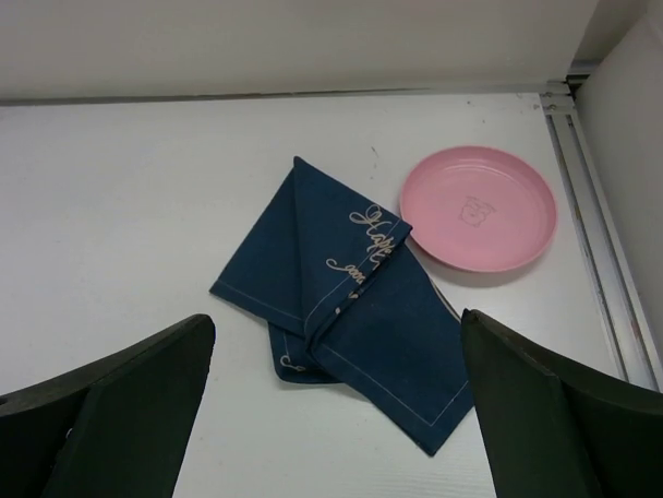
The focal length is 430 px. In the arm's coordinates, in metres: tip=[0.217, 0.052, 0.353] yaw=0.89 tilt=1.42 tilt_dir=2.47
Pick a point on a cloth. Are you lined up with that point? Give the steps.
Cloth: pixel (325, 268)
Spot straight below the gripper: (367, 454)
Error right in the image ≈ -0.038 m
Error up in the image ≈ 0.182 m
Image right, in the arm's axes = (cos(yaw), sin(yaw)) = (cos(0.89), sin(0.89)) = (0.629, 0.777)
Image up, in the arm's axes = (-sin(yaw), cos(yaw)) = (-0.777, 0.629)
Move = error right * image right + error up * image up = -0.038 * (0.629, 0.777) + 0.182 * (-0.777, 0.629) = (-0.165, 0.085) m
Goal = tip + move = (0.217, 0.052) + (-0.165, 0.085) = (0.052, 0.137) m
Distance to move = sqrt((-0.165)^2 + 0.085^2) = 0.186 m
Lined up (within 0.02 m)? 0.186 >= 0.02, so no
